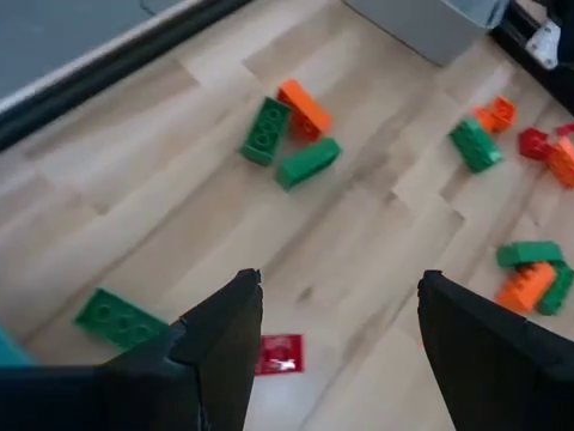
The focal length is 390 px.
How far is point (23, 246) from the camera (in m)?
0.312
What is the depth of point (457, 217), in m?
0.449
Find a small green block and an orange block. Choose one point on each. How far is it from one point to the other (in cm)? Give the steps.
Small green block: at (272, 120), depth ~ 39.2 cm
Orange block: at (524, 289), depth ~ 40.7 cm
Difference in the image plane ~ 31.7 cm
Depth difference = 40.7 - 39.2 = 1.5 cm
Total distance = sqrt(difference in the image plane**2 + depth difference**2) = sqrt(31.7**2 + 1.5**2) = 31.7 cm
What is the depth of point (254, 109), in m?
0.414
